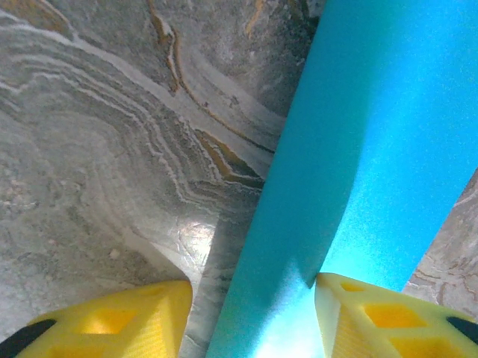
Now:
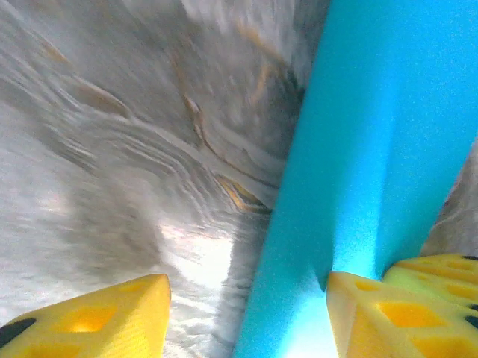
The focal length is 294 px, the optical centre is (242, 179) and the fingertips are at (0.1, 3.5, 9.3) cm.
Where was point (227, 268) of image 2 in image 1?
[209, 256]
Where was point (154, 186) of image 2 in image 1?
[112, 142]
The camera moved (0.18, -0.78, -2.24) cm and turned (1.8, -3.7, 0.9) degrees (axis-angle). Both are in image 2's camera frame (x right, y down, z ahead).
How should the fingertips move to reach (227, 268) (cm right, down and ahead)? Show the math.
In image 1: (209, 256)
Lens distortion: small
Without the rotation = (209, 256) rotated by (-1.8, 3.7, -0.9) degrees = (229, 266)
Disparity in x = 229 − 227 = 2 px, too small to triangulate
Depth by eye ≈ 11.0 cm
Right of the camera = (x − centre x) × depth / focal length = (227 − 242) × 11.0 / 294 = -0.6 cm
Down from the camera = (y − centre y) × depth / focal length = (268 − 179) × 11.0 / 294 = 3.3 cm
From the fingertips = (right, down, depth) − fingertips = (-0.6, 3.3, 11.0) − (0.1, 3.5, 9.3) = (-0.7, -0.2, 1.7) cm
Would closing now pinch that exact spot? no
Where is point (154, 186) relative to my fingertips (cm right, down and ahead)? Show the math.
In image 1: (112, 142)
Lens distortion: small
Without the rotation = (112, 142) rotated by (-1.8, 3.7, -0.9) degrees = (134, 154)
Disparity in y = 154 − 186 = -32 px
Pixels from centre = 154 − 179 = -25 px
Depth = (focal length × move down − pixels from centre × move ahead) / disparity = (294 × (-0.78) − (-25) × (-2.24)) / (-32) = (-229.32 − 56) / (-32) = -285.32 / (-32) = 8.9 cm
Right of the camera = (x − centre x) × depth / focal length = (154 − 242) × 8.9 / 294 = -2.7 cm
Down from the camera = (y − centre y) × depth / focal length = (186 − 179) × 8.9 / 294 = 0.2 cm
From the fingertips = (right, down, depth) − fingertips = (-2.7, 0.2, 8.9) − (0.1, 3.5, 9.3) = (-2.8, -3.3, -0.4) cm
Would closing now pinch that exact spot? no
